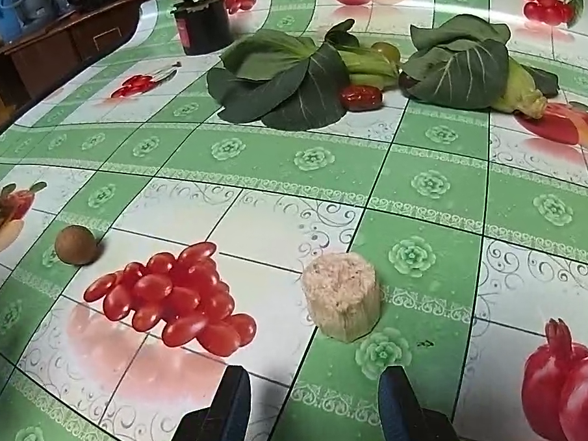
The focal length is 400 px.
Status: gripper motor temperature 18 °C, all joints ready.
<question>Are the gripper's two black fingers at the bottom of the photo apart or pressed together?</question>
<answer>Apart</answer>
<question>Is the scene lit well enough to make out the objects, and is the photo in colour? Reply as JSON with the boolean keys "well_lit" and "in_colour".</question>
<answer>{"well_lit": true, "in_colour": true}</answer>
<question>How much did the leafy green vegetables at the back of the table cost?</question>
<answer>The photo can't tell us what they cost.</answer>
<question>What gripper opening do I need for the sugarcane chunk seen at <341, 296>? No need to be exact. Say it as you would aloud.</question>
<answer>Twenty-eight millimetres.</answer>
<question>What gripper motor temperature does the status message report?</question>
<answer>18 °C</answer>
